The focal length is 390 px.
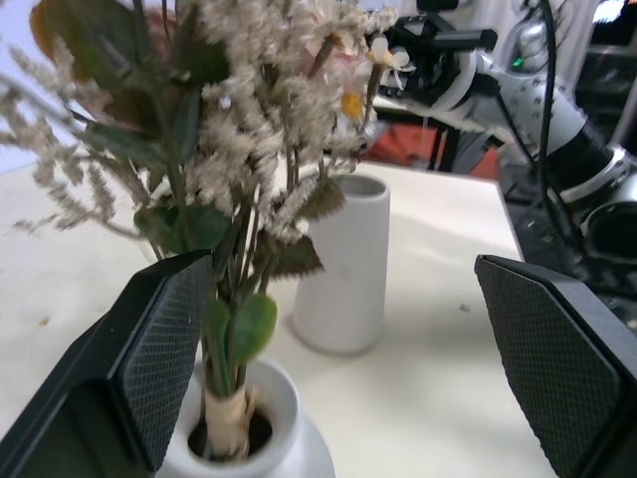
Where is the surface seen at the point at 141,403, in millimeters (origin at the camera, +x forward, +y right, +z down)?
(62, -28, 26)

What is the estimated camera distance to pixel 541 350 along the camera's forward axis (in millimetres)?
73

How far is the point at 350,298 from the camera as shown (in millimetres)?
315

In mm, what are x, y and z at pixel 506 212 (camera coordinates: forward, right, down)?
(664, 319, -48)

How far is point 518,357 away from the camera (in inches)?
3.22

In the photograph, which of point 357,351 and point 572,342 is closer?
point 572,342

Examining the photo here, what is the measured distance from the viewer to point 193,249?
11.1cm

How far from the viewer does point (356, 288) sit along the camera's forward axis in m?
0.312

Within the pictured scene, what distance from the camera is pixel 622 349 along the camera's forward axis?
6.1 cm

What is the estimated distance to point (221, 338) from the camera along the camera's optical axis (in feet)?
0.416

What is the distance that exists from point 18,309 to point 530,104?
0.489m

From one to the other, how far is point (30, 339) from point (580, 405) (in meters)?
0.401

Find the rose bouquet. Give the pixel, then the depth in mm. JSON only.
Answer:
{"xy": [230, 179], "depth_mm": 101}

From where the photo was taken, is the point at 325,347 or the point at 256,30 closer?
the point at 256,30

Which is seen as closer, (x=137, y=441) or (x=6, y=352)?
(x=137, y=441)

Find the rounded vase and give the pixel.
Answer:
(274, 440)

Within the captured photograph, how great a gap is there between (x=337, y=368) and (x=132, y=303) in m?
0.285

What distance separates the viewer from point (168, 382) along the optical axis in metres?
0.070

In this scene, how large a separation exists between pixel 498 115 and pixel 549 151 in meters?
0.054
